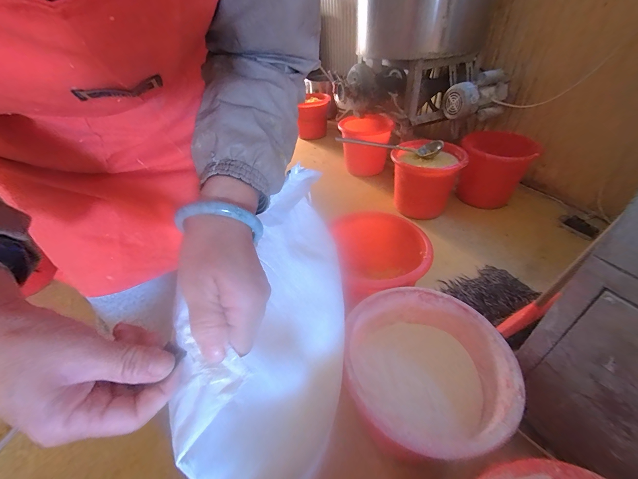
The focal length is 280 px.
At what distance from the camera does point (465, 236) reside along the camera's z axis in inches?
48.61

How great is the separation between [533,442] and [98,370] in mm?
811

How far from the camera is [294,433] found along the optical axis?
0.327 metres

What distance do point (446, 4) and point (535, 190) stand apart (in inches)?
36.36

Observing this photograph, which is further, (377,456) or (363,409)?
(377,456)

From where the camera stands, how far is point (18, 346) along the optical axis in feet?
0.497

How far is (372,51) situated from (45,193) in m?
1.454

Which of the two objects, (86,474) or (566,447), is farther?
(86,474)

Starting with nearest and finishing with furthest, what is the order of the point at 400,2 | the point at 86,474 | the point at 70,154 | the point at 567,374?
the point at 70,154 → the point at 567,374 → the point at 86,474 → the point at 400,2

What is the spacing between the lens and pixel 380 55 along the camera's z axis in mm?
1335

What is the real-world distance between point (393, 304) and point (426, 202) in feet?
2.104

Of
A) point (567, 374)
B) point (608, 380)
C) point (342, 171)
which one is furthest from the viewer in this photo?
point (342, 171)

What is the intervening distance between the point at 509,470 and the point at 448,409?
0.182 metres

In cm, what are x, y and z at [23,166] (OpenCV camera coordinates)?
(-34.8, -8.6, 32.7)

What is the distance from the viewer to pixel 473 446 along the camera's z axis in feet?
1.431

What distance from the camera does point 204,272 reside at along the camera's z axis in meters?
0.182

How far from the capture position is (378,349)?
69.4 cm

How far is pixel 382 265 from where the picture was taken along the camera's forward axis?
95.6 centimetres

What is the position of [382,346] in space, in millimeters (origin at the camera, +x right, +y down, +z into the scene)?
(160, 269, 697)

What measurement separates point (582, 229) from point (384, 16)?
1305mm

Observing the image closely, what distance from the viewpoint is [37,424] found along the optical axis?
151 mm

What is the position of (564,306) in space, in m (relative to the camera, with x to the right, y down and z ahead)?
(0.420, 0.115, 0.474)

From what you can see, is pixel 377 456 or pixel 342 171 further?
pixel 342 171
